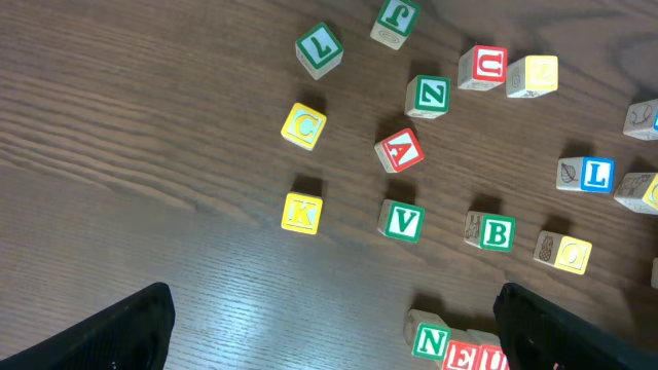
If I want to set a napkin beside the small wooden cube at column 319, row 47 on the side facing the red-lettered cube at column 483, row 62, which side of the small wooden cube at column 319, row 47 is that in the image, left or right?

Right

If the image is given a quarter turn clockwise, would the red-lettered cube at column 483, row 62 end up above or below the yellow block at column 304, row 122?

Below

